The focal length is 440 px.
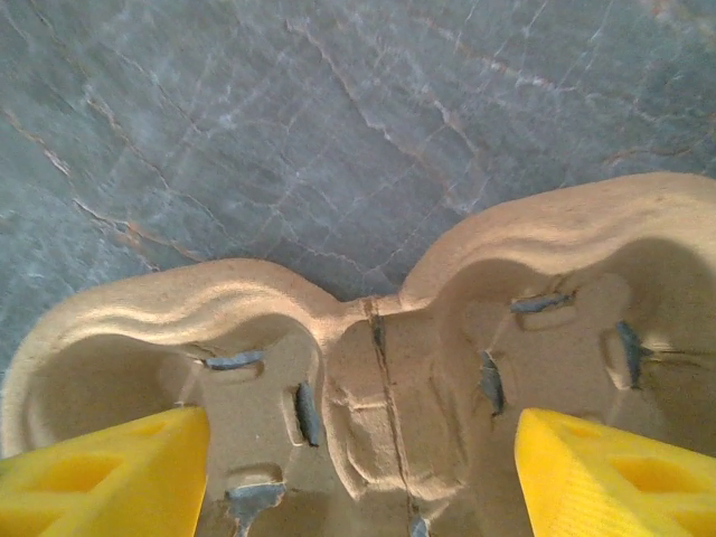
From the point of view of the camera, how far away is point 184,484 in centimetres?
8.2

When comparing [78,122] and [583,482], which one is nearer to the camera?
[583,482]

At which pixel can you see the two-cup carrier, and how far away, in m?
[369, 336], 0.116 m

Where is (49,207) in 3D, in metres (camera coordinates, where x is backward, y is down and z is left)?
(-0.168, -0.022, 0.121)

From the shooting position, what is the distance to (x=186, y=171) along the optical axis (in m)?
0.165

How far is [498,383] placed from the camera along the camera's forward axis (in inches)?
5.93

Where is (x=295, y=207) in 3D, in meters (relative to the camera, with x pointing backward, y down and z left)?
(-0.160, -0.021, 0.024)

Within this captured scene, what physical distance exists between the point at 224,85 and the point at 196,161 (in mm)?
31

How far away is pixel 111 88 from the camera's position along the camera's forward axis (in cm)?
17.0

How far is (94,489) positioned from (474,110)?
0.152 metres

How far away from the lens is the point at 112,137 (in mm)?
168

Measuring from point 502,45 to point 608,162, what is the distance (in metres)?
0.057

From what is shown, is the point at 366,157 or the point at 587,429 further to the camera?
the point at 366,157

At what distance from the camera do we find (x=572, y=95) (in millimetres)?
155

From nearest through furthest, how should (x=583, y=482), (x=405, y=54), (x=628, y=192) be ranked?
(x=583, y=482), (x=628, y=192), (x=405, y=54)

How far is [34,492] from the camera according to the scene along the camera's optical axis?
0.200 feet

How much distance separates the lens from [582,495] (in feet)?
0.221

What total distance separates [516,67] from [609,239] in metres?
0.080
